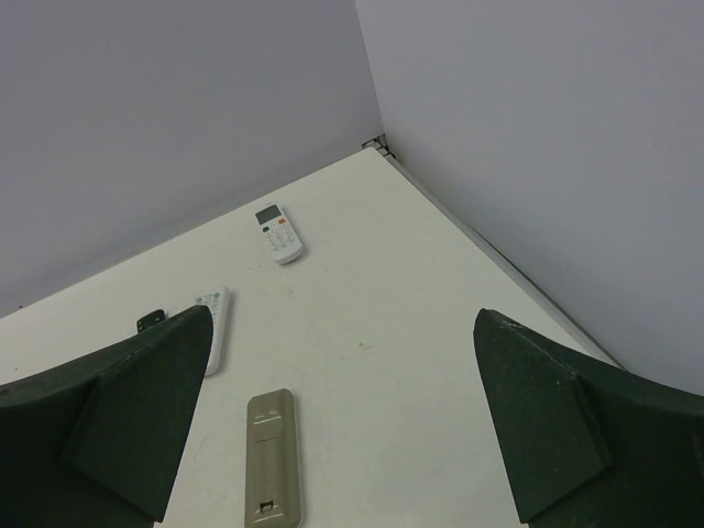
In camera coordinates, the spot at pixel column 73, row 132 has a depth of 60.7 cm.
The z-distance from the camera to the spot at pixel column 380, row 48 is 62.7 cm.
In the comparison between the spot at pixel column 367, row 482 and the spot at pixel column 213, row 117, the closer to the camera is the spot at pixel column 367, row 482.
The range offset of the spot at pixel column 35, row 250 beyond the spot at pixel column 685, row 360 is 36.9 cm.
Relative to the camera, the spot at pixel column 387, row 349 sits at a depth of 46.2 cm.
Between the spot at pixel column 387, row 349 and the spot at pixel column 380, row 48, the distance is 43.6 cm.
